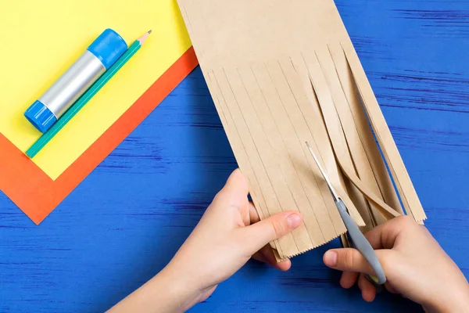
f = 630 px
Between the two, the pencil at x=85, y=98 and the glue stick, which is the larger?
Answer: The pencil
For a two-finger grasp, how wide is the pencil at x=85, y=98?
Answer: Approx. 8 mm
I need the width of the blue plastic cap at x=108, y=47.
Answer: Approx. 31 mm
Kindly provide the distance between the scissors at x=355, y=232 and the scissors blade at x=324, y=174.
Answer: Approx. 63 mm
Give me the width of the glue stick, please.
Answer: Approx. 27 mm
